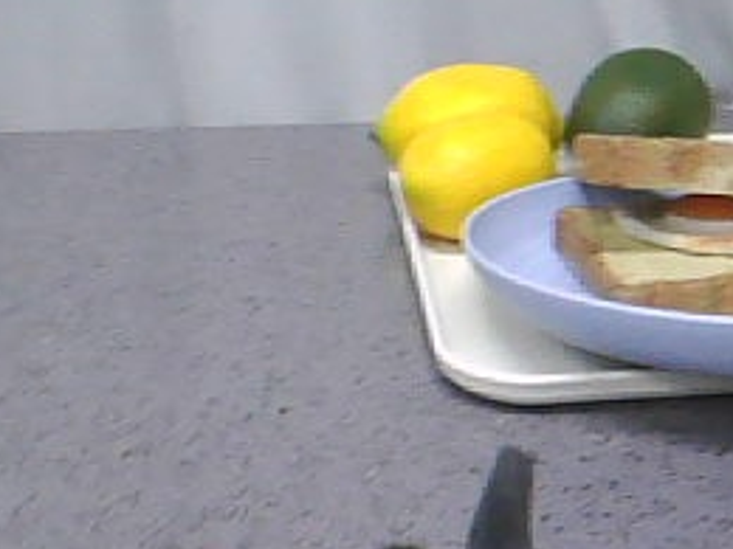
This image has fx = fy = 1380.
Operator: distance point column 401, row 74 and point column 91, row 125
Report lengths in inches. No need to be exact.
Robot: 7 in
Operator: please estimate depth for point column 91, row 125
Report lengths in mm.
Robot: 802 mm
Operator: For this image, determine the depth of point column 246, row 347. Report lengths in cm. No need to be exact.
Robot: 53 cm
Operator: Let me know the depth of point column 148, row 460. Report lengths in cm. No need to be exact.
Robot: 46 cm
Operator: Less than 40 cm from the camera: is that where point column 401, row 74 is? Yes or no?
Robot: no
